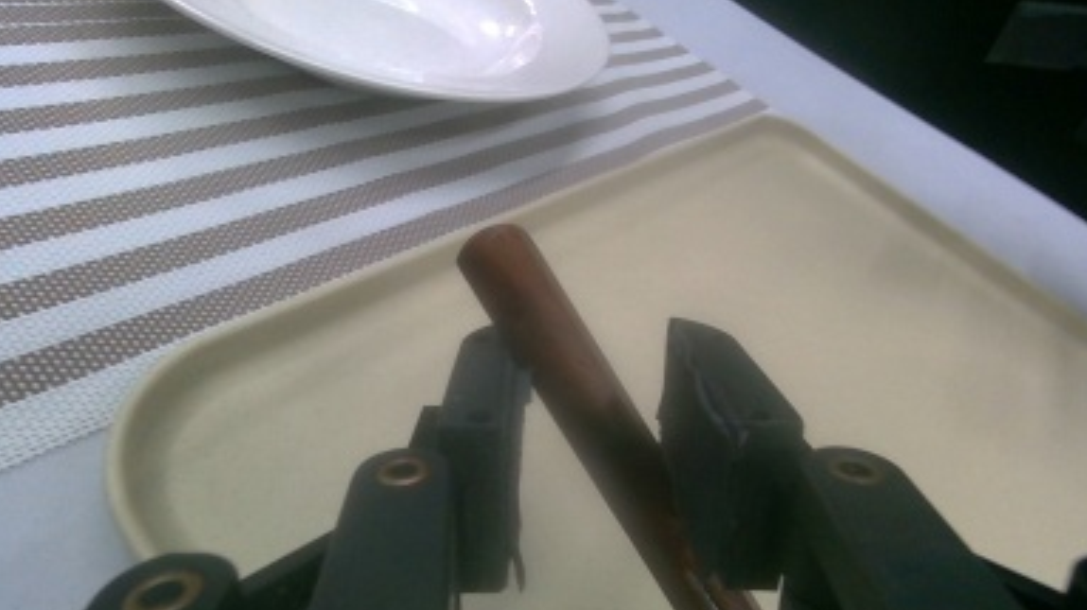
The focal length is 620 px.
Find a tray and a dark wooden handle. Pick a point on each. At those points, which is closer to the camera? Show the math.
Tray: at (940, 370), depth: about 25.8 cm
Dark wooden handle: at (515, 285), depth: about 8.8 cm
Depths: 8.8 < 25.8
Closer: dark wooden handle
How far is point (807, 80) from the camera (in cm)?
46.7
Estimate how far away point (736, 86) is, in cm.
40.6
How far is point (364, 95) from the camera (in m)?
0.25
